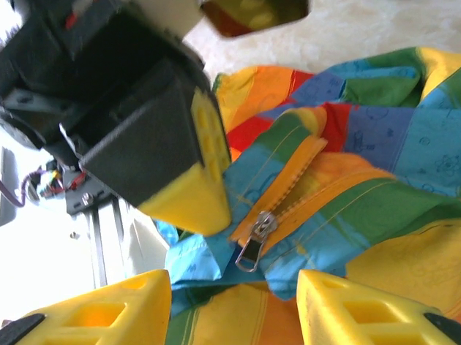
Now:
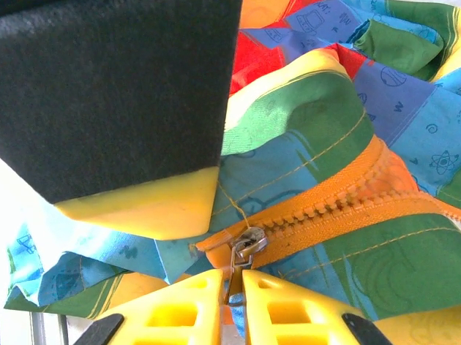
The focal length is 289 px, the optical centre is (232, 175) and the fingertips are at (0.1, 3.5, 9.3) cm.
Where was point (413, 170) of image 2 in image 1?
[425, 179]
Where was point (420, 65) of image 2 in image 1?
[402, 96]
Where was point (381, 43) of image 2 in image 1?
[362, 91]
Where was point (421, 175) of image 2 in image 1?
[435, 182]
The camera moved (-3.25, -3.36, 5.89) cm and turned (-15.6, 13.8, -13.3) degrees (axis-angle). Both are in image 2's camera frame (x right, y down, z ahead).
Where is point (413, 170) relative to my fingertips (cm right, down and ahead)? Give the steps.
Match in image 1: (425, 179)
Lens distortion: small
Without the rotation = (425, 179) rotated by (15.6, -13.8, 13.3) degrees = (342, 136)
Disparity in x = 342 - 413 = -71 px
Pixels from centre = 342 - 232 = 110 px
Depth = (focal length * move right - pixels from centre * move ahead) / disparity = (289 * (-3.25) - 110 * 5.89) / (-71) = (-939.25 - 647.9) / (-71) = -1587.15 / (-71) = 22.4 cm
Right of the camera: about 14.3 cm
Down from the camera: about -0.4 cm
Offset = (right, down, depth) - fingertips = (14.3, -0.4, 22.4) - (0.1, 3.5, 9.3) = (14.2, -3.9, 13.1) cm
Between the fingers? no
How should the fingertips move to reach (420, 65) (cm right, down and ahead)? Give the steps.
Match in image 1: (402, 96)
Lens distortion: small
Without the rotation = (402, 96) rotated by (15.6, -13.8, 13.3) degrees = (351, 53)
Disparity in x = 351 - 420 = -69 px
Pixels from centre = 351 - 232 = 119 px
Depth = (focal length * move right - pixels from centre * move ahead) / disparity = (289 * (-3.25) - 119 * 5.89) / (-69) = (-939.25 - 700.91) / (-69) = -1640.16 / (-69) = 23.8 cm
Right of the camera: about 15.7 cm
Down from the camera: about -9.2 cm
Offset = (right, down, depth) - fingertips = (15.7, -9.2, 23.8) - (0.1, 3.5, 9.3) = (15.6, -12.7, 14.5) cm
Between the fingers? no
